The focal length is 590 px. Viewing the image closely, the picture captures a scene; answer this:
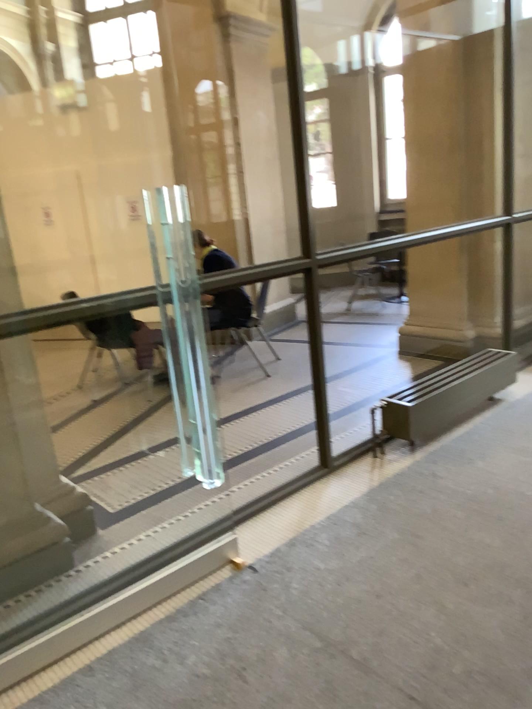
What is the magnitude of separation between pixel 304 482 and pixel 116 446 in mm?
1409

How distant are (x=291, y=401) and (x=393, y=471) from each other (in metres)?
1.37

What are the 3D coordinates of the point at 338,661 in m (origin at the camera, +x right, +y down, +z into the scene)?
(0.23, 0.99, 1.89)

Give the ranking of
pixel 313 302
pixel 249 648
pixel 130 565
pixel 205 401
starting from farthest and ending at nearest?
pixel 313 302 → pixel 130 565 → pixel 205 401 → pixel 249 648

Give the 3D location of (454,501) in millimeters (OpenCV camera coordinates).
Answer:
(873, 694, 2736)

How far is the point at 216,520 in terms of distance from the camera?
2.78 m

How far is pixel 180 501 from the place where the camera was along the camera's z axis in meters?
3.05

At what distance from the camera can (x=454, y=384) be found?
3.47m

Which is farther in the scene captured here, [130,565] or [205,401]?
[130,565]

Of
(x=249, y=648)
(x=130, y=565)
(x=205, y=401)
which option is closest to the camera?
(x=249, y=648)

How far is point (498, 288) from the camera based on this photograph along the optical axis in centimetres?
428

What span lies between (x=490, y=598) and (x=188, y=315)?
1485 millimetres

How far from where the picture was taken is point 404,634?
197 centimetres

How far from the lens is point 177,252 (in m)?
2.12

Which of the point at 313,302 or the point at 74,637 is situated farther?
the point at 313,302

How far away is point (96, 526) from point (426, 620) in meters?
1.62

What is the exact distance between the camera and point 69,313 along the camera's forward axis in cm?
212

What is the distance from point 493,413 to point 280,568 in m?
2.00

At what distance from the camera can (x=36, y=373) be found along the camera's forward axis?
270 centimetres

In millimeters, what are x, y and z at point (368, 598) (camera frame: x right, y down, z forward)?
(373, 904, 2158)

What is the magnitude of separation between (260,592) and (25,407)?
1296 millimetres

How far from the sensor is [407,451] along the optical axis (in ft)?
10.7

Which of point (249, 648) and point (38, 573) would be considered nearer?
point (249, 648)
